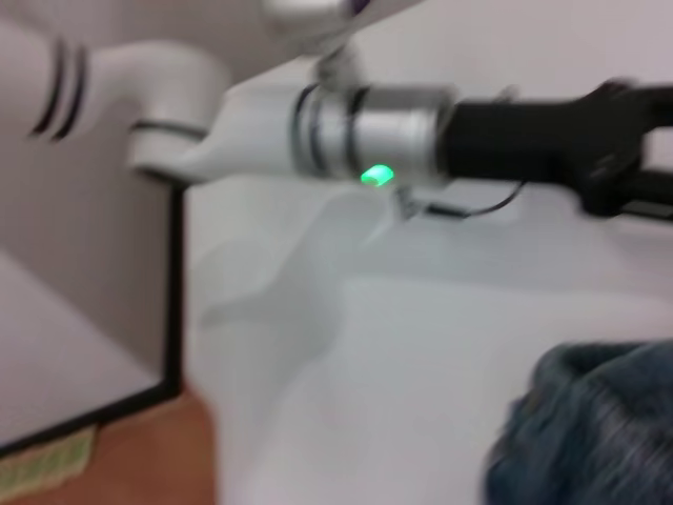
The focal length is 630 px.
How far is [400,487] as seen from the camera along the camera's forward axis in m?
0.353

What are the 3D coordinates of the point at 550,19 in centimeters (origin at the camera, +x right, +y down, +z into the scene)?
(17.1, -19.4, 53.3)

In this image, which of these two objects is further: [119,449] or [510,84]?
[119,449]

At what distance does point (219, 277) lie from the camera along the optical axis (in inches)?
20.06

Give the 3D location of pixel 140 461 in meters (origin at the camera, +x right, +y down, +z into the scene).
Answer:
(-0.369, 0.376, 1.165)

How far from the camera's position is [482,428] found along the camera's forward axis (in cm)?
35.2

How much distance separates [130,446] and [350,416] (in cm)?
93.1

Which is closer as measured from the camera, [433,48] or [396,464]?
[396,464]

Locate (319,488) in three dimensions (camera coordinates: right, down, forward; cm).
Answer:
(-1.4, 13.6, 37.1)

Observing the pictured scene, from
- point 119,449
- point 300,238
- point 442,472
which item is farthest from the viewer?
point 119,449

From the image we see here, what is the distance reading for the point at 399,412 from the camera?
1.239ft

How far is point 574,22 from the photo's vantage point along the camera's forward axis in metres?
0.519

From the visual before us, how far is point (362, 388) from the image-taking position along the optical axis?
1.299ft

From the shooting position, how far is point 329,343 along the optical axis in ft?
1.398

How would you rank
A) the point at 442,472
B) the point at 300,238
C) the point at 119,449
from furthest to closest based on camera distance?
the point at 119,449
the point at 300,238
the point at 442,472

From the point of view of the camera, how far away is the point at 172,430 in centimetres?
117.1

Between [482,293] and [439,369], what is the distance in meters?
0.058

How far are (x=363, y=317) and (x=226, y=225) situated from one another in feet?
0.574

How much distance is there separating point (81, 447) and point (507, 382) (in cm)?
110.0

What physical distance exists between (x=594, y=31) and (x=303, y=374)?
13.74 inches

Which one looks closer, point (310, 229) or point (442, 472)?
point (442, 472)

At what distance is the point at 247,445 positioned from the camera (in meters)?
0.407

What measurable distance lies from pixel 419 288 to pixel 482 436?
0.110 metres
